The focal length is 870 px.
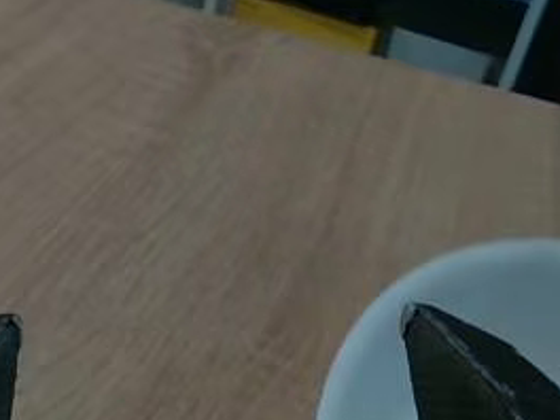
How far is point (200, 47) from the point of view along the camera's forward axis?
1.401ft

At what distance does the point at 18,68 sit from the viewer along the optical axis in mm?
381

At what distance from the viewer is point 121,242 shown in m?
0.29

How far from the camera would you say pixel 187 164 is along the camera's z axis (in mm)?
343

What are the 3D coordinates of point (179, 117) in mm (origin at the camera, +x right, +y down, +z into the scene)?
(-43, -40, 370)

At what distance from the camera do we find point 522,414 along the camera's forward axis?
0.286 feet

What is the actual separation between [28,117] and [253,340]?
0.15 metres

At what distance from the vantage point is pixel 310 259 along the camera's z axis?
1.007 feet

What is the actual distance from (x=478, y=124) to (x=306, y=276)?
14.5 centimetres

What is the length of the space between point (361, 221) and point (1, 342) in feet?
0.80

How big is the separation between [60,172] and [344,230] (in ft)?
0.35

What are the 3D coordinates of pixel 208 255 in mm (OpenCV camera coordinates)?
(-25, 16, 298)

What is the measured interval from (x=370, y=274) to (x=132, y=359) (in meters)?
0.10

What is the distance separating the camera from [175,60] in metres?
0.41

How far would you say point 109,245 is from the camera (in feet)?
0.96

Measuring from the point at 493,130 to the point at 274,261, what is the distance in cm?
14.7

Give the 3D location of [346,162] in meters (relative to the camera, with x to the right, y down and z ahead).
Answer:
(0.026, -0.019, 0.362)

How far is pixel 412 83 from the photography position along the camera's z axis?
0.43 metres
